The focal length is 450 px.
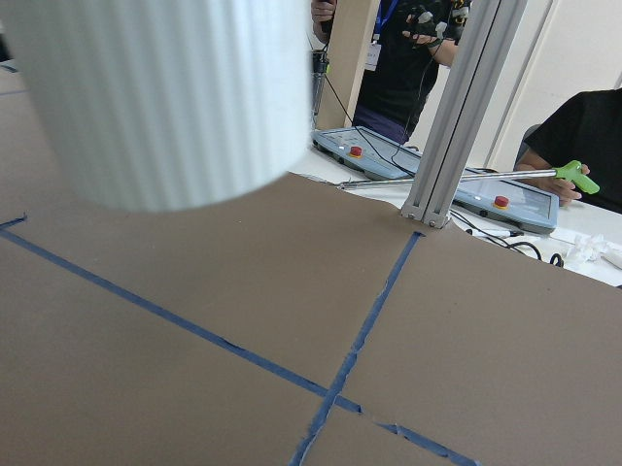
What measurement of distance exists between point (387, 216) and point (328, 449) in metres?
0.415

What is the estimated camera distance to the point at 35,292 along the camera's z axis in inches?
16.20

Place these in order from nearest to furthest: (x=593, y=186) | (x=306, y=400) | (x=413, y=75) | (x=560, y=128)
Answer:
(x=306, y=400) < (x=593, y=186) < (x=560, y=128) < (x=413, y=75)

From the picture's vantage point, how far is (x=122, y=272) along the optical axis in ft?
1.512

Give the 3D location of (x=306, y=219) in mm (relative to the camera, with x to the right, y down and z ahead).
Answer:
(-8, -16, 633)

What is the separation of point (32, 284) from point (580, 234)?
1071 mm

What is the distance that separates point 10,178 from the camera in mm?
578

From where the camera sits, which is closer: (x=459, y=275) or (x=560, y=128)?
(x=459, y=275)

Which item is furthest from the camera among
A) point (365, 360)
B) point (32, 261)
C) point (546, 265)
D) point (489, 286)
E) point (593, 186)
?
point (593, 186)

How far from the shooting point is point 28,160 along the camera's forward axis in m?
0.629

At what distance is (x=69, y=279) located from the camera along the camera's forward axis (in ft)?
1.434

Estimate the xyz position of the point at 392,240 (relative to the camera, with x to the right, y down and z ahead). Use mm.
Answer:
(112, 12, 629)

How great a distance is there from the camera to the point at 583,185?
3.780 ft

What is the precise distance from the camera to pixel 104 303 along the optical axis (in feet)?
1.369

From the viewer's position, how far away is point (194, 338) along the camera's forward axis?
0.401 meters

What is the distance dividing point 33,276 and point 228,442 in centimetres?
25.8

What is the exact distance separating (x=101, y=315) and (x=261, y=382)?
160mm

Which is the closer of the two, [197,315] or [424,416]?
[424,416]

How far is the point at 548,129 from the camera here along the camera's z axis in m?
1.398

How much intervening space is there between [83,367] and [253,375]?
133 millimetres

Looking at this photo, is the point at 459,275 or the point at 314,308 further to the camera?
the point at 459,275

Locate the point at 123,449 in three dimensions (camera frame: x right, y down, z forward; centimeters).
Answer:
(-12.7, 14.7, 30.1)

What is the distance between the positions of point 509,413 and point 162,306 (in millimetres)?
329
